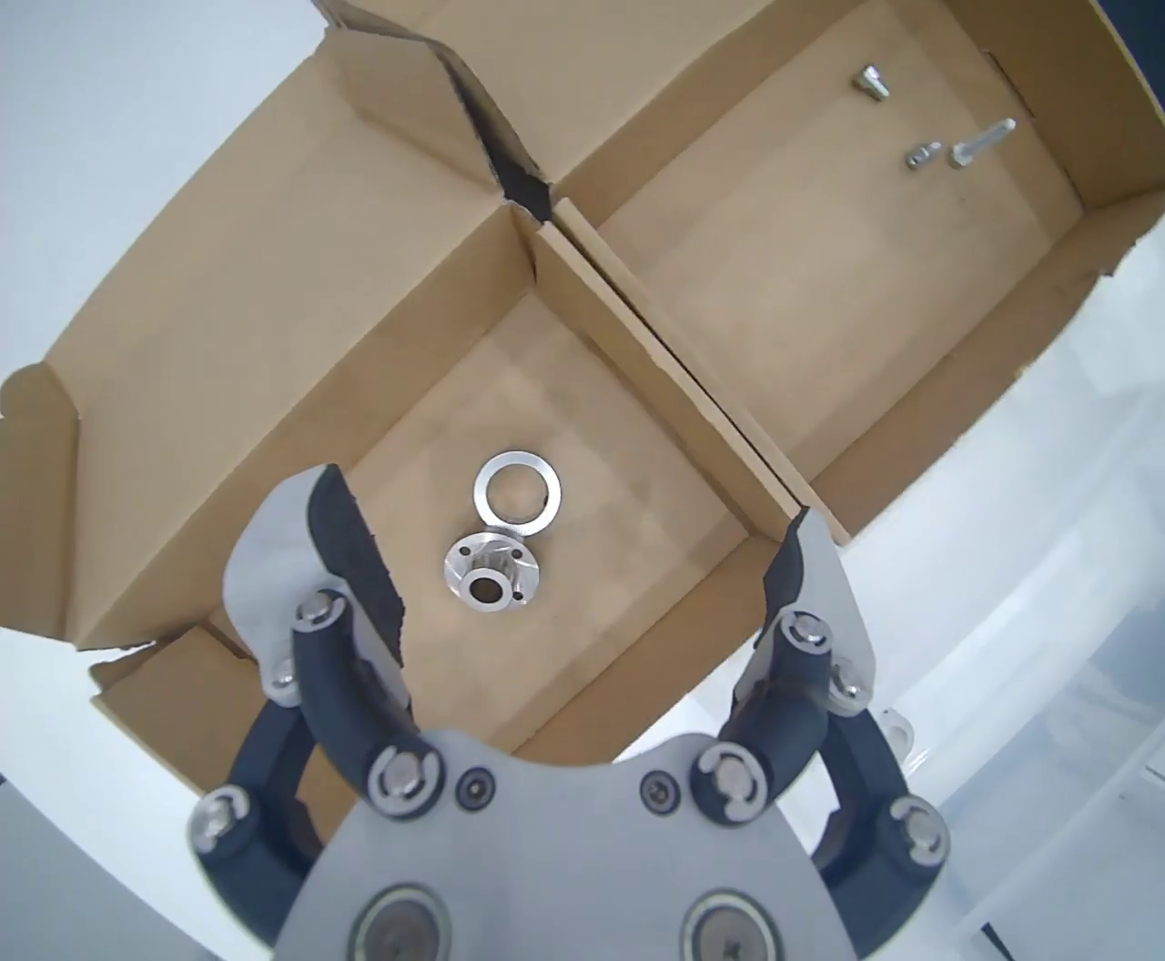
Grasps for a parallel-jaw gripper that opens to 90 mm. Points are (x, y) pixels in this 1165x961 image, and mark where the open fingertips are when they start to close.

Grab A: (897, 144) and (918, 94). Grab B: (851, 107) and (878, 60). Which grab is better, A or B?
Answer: B

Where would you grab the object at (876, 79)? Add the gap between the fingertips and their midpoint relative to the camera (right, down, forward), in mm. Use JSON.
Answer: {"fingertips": [[857, 106], [882, 71]], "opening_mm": 31, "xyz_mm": [183, -240, 239]}

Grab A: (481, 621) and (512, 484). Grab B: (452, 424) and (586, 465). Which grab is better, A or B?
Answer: A

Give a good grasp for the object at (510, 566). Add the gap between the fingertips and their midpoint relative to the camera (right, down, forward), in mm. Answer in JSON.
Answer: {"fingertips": [[451, 512], [562, 541]], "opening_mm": 67, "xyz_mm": [-35, 25, 257]}

